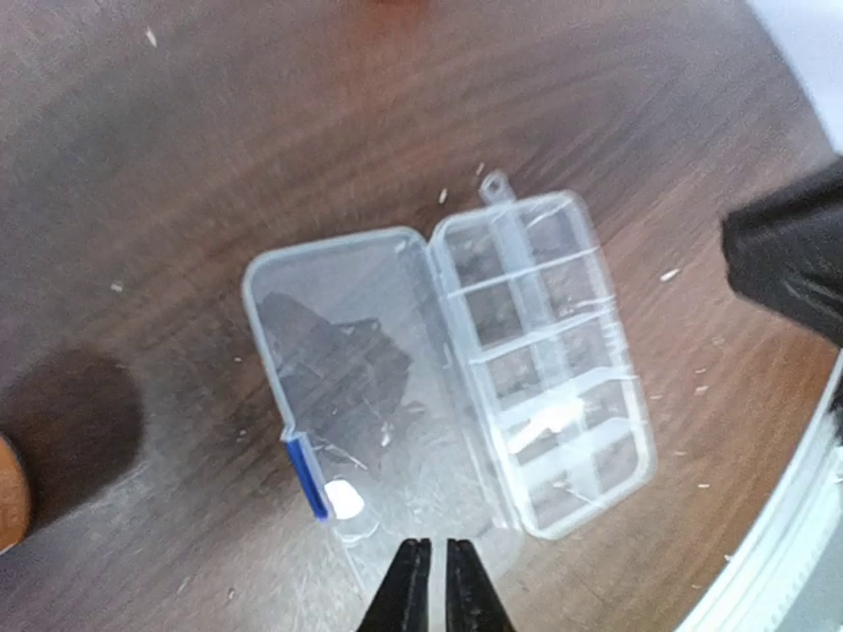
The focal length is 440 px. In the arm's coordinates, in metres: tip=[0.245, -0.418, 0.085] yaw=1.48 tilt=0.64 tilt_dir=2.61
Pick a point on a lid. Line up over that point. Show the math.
Lid: at (455, 385)
Spot straight below the gripper: (384, 496)
Offset right in the picture: about 0.026 m
Offset up in the picture: about 0.043 m
Picture right, in the arm's axes = (cos(yaw), sin(yaw)) = (cos(1.48), sin(1.48)) = (0.091, 0.996)
Picture up, in the arm's axes = (-sin(yaw), cos(yaw)) = (-0.996, 0.091)
Move = offset right * picture right + offset up * picture up = 0.026 * (0.091, 0.996) + 0.043 * (-0.996, 0.091) = (-0.040, 0.030) m
Target = tip + move = (0.245, -0.418) + (-0.040, 0.030) = (0.205, -0.388) m
Distance to move = sqrt((-0.040)^2 + 0.030^2) = 0.050 m
Lined up to begin with (within 0.02 m)? 0.050 >= 0.02, so no
